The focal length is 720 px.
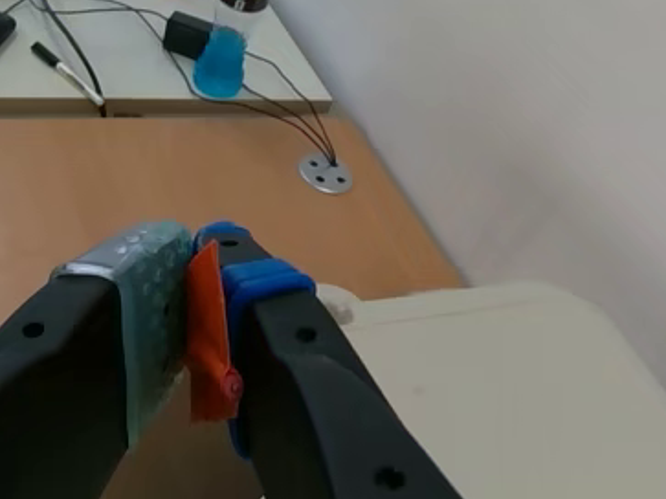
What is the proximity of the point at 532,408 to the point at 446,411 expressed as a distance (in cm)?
6.6

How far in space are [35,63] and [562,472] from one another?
75.6 centimetres

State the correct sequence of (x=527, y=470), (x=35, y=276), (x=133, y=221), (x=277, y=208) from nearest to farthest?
1. (x=527, y=470)
2. (x=35, y=276)
3. (x=133, y=221)
4. (x=277, y=208)

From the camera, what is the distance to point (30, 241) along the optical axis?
70.0cm

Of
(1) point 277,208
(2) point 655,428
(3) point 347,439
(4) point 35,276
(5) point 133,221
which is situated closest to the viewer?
(3) point 347,439

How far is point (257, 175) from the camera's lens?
0.890m

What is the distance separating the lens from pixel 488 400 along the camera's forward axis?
473mm

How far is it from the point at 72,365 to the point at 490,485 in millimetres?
385

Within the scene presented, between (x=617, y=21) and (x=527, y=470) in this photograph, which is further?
(x=617, y=21)

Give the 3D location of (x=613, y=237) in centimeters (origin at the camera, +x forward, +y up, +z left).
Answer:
(71.6, 1.2, -26.7)

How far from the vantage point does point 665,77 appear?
0.655 metres

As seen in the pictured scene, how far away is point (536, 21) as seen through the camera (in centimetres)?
76.0

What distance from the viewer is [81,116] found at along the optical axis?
2.833ft

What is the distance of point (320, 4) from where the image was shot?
3.550ft

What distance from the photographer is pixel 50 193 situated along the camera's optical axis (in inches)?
29.51

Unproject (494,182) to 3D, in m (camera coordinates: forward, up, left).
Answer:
(0.836, 0.076, -0.181)

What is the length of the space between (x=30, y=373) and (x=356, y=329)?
399 mm

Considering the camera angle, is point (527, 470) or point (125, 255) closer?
point (125, 255)

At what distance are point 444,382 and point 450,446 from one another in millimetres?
45

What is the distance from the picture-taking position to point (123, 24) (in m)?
0.986

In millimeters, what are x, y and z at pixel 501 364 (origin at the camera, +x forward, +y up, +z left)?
(498, -77, -112)

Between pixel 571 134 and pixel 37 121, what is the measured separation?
1.939 ft
